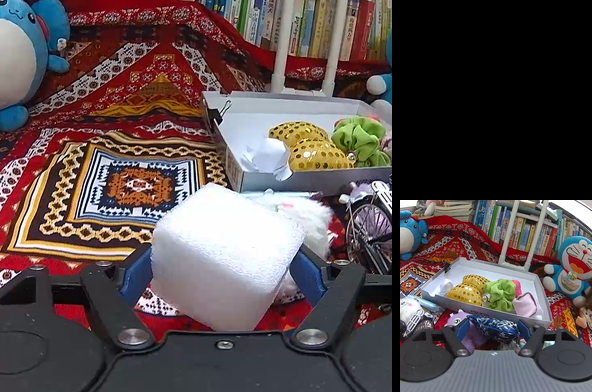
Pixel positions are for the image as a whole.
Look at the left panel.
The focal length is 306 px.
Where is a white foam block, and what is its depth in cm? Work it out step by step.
Pixel: (226, 252)
Edges: (156, 224), (278, 288)
Apparent size = √((278 - 156)² + (288 - 224)²) = 138 px
Physical size ≈ 5.6 cm
Distance = focal length · physical size / apparent size = 306 · 5.6 / 138 = 12.4 cm
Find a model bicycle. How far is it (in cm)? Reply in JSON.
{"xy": [390, 228], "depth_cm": 18.5}
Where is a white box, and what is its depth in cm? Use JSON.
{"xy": [308, 181], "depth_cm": 28.1}
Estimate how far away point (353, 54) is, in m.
0.558
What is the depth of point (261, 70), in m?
0.543
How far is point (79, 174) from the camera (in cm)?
28.3
